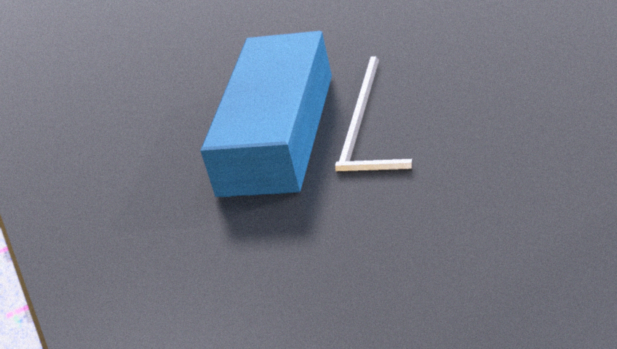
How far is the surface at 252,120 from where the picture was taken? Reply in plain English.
From the viewpoint of this photo, the surface at 252,120 is 0.402 m away.
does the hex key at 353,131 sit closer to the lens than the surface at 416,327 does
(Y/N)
N.
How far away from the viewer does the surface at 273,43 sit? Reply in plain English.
The surface at 273,43 sits 0.448 m from the camera.
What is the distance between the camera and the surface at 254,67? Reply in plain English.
The surface at 254,67 sits 0.434 m from the camera.
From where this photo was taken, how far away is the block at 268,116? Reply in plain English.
Looking through the camera, the block at 268,116 is about 0.402 m away.
